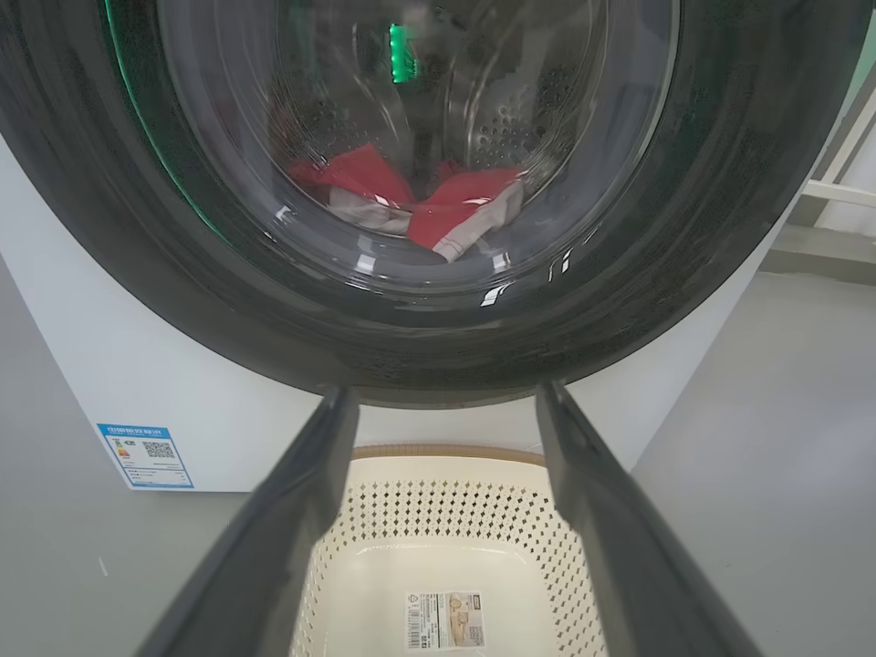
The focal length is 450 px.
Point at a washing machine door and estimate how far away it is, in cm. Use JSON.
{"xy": [389, 355], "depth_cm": 36.1}
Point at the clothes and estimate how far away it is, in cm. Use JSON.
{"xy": [435, 204], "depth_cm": 41.7}
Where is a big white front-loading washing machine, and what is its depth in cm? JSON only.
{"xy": [151, 365], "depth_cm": 40.0}
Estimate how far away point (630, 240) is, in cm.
32.0
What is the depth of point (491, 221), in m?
0.402
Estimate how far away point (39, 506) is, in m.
0.496
